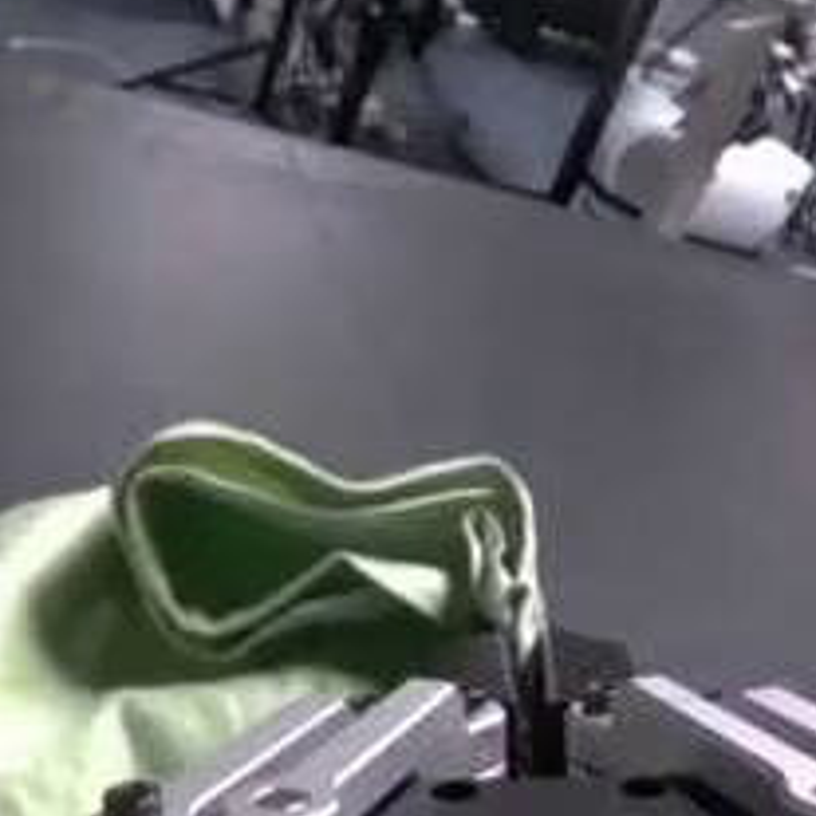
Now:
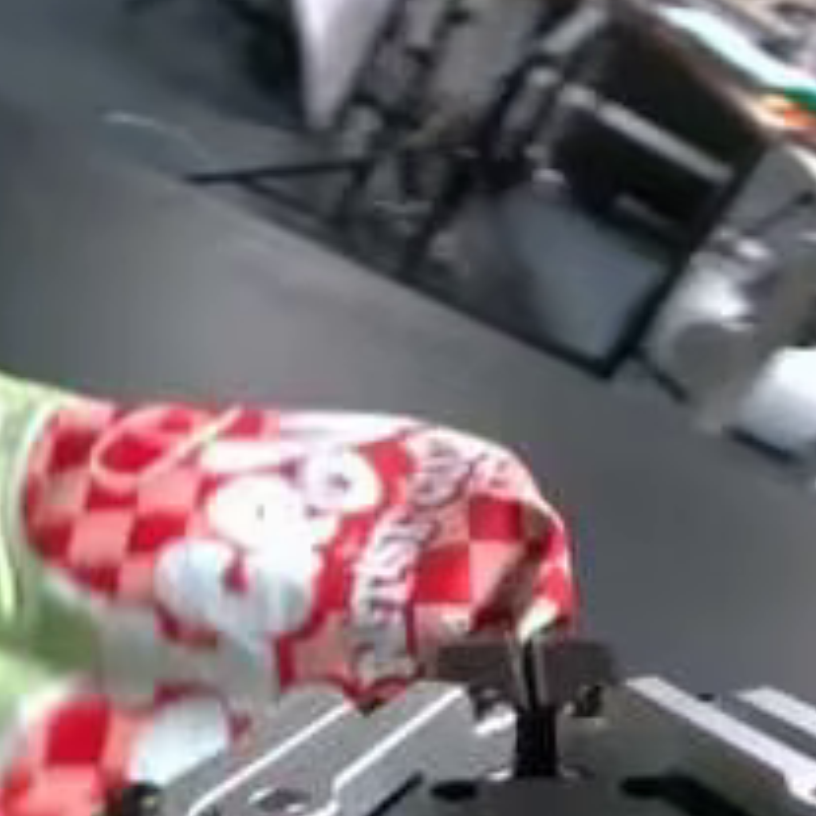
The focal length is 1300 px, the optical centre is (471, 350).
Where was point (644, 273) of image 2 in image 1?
[578, 101]
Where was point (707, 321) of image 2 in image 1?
[649, 135]
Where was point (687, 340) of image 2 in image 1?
[632, 158]
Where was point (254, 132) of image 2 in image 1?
[161, 31]
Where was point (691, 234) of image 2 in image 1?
[618, 52]
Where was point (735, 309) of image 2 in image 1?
[674, 118]
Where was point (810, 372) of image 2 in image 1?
[758, 165]
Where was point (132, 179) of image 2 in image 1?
[14, 78]
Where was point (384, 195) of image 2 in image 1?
[303, 69]
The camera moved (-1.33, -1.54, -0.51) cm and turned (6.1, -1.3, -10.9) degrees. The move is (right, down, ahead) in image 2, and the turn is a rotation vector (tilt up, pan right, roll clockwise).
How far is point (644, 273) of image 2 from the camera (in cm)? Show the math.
In image 1: (578, 101)
Lens distortion: small
With the camera's turn undone = (578, 101) rotated by (-6.1, 1.3, 10.9) degrees = (638, 268)
Shift in x = 638 - 644 = -6 px, too small to triangulate
Estimated depth ≈ 373.6 cm
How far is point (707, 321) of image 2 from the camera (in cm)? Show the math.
In image 1: (649, 135)
Lens distortion: small
With the camera's turn undone = (649, 135) rotated by (-6.1, 1.3, 10.9) degrees = (701, 314)
Shift in y = 314 - 321 = -7 px, too small to triangulate
Estimated depth ≈ 294.3 cm
